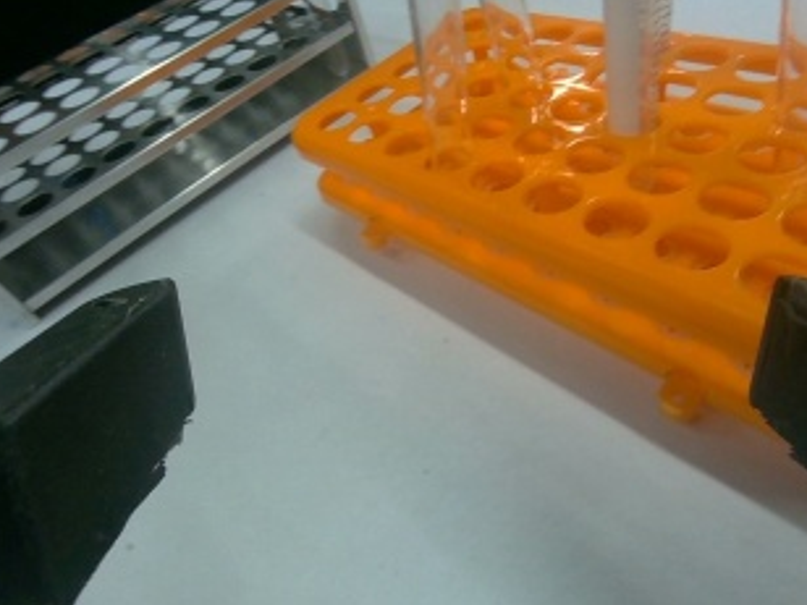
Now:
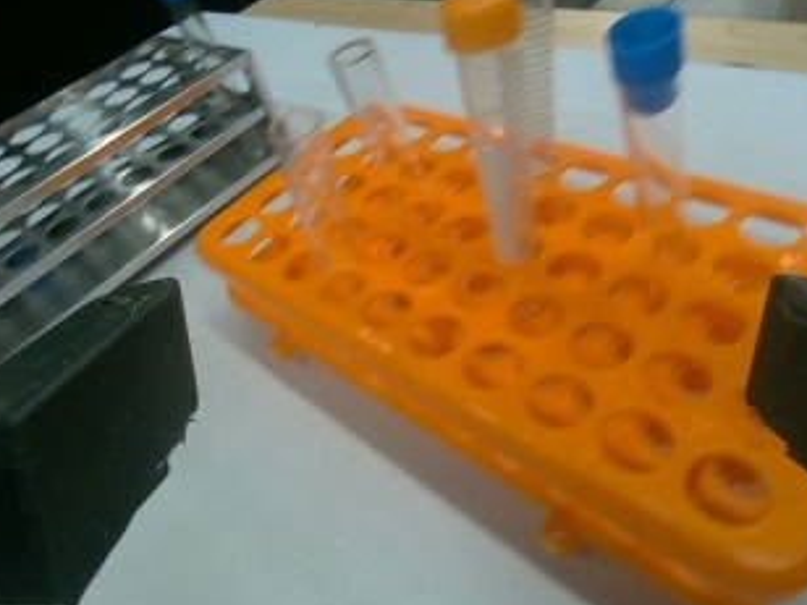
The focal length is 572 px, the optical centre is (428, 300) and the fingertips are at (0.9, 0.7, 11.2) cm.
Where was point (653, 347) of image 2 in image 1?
[790, 200]
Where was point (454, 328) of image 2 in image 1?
[570, 189]
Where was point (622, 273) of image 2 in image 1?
[753, 139]
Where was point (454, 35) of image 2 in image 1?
out of view
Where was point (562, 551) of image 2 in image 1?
[682, 413]
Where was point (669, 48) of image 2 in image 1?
out of view
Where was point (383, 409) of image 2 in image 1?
[483, 289]
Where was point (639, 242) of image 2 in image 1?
[774, 112]
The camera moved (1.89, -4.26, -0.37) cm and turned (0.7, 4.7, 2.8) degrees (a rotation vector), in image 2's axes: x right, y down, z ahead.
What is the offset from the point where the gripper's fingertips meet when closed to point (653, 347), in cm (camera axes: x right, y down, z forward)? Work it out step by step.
Same point in image 1: (790, 200)
Lens distortion: small
Without the rotation = (790, 200) rotated by (-0.7, -4.7, -2.8) degrees = (722, 196)
Disparity in y = 196 - 347 = -151 px
Pixels from centre = 196 - 300 = -104 px
Depth = (focal length · move down - pixels from centre · move ahead) / disparity = (572 · (-4.26) - (-104) · (-0.37)) / (-151) = (-2436.72 - 38.48) / (-151) = -2475.2 / (-151) = 16.4 cm
Right of the camera = (x - centre x) · depth / focal length = (653 - 428) · 16.4 / 572 = 6.5 cm
Down from the camera = (y - centre y) · depth / focal length = (347 - 300) · 16.4 / 572 = 1.3 cm
Offset = (right, down, depth) - fingertips = (6.5, 1.3, 16.4) - (0.9, 0.7, 11.2) = (5.6, 0.6, 5.2) cm
Between the fingers? no
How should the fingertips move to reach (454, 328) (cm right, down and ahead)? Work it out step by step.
Same point in image 1: (570, 189)
Lens distortion: small
Without the rotation = (570, 189) rotated by (-0.7, -4.7, -2.8) degrees = (516, 192)
Disparity in y = 192 - 328 = -136 px
Pixels from centre = 192 - 300 = -108 px
Depth = (focal length · move down - pixels from centre · move ahead) / disparity = (572 · (-4.26) - (-108) · (-0.37)) / (-136) = (-2436.72 - 39.96) / (-136) = -2476.68 / (-136) = 18.2 cm
Right of the camera = (x - centre x) · depth / focal length = (454 - 428) · 18.2 / 572 = 0.8 cm
Down from the camera = (y - centre y) · depth / focal length = (328 - 300) · 18.2 / 572 = 0.9 cm
Offset = (right, down, depth) - fingertips = (0.8, 0.9, 18.2) - (0.9, 0.7, 11.2) = (-0.1, 0.2, 7.0) cm
Between the fingers? no
